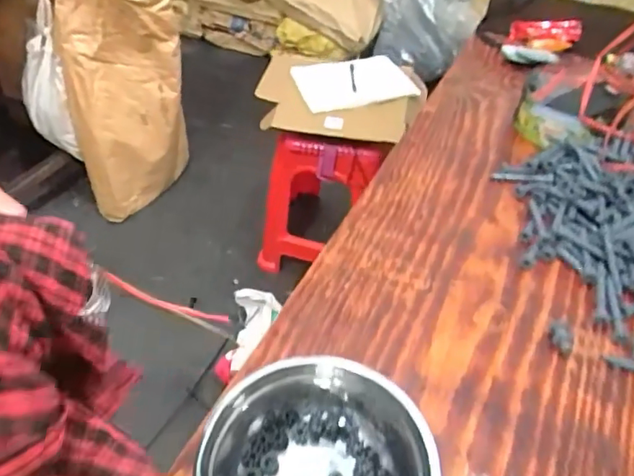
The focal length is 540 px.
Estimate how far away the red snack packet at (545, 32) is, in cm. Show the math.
Edges: (508, 31), (582, 31)
Actual span ≈ 17.1 cm
Apparent span = 582 - 508 = 74 px
Distance from the camera = focal length × actual span / apparent span = 540 × 17.1 / 74 = 124.8 cm
